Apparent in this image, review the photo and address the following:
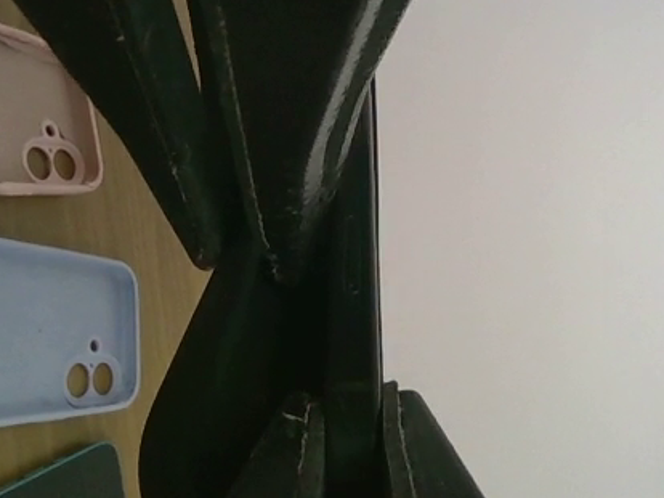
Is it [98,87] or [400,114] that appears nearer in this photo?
[98,87]

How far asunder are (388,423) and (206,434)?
0.03 m

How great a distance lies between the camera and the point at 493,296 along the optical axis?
48.4 centimetres

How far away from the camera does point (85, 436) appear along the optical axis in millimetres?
311

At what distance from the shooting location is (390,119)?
500mm

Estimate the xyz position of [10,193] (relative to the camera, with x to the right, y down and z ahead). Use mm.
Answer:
(-142, -25, 278)

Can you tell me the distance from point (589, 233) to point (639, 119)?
0.293 feet

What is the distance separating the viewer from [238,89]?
7.5 centimetres

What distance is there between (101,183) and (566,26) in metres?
0.34

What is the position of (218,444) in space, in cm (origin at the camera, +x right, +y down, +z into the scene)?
(-1.6, 2.7, 9.0)

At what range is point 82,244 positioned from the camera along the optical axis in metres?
0.33

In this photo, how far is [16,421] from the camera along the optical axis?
26.3 cm

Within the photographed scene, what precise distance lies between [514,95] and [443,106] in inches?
2.14

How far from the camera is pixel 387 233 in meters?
0.51

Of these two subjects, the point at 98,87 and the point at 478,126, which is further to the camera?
the point at 478,126

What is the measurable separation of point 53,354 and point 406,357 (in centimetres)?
28.9

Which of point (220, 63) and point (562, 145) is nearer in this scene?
point (220, 63)

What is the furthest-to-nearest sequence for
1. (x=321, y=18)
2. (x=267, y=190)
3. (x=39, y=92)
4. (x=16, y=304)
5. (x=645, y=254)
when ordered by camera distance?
(x=645, y=254) → (x=39, y=92) → (x=16, y=304) → (x=267, y=190) → (x=321, y=18)

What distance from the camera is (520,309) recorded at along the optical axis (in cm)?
47.8

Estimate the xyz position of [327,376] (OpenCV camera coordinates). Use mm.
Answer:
(-1, 18, 90)

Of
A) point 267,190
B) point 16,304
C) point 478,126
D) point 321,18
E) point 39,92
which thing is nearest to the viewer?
point 321,18

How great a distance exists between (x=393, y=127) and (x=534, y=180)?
0.386ft

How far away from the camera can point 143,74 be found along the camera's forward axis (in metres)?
0.08
